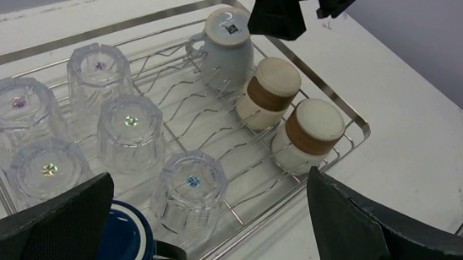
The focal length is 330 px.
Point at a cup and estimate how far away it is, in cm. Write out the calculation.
Location: (226, 51)
Edge pixels: (214, 11), (225, 92)
Apparent size = √((225 - 214)² + (92 - 11)²) = 82 px
True size ≈ 12.0 cm
Distance from the camera = focal length × true size / apparent size = 330 × 12.0 / 82 = 48.3 cm
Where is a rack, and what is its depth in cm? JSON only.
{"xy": [202, 121], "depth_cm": 50.1}
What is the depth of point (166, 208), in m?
0.318
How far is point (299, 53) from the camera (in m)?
0.659
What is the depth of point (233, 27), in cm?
44.2
